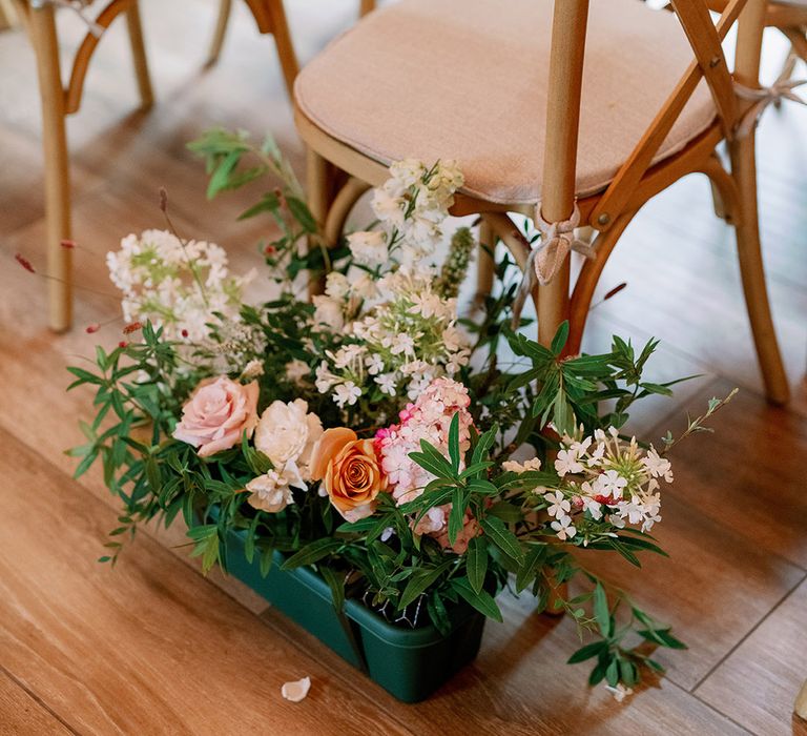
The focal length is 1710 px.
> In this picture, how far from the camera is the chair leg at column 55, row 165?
1949 mm
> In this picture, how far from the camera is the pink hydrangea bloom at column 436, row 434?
1404 mm
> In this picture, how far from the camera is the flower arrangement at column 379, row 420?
1568 mm
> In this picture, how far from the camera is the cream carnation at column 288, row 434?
1461 mm
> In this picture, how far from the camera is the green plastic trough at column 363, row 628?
1536 mm
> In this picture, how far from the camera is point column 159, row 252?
1584 mm
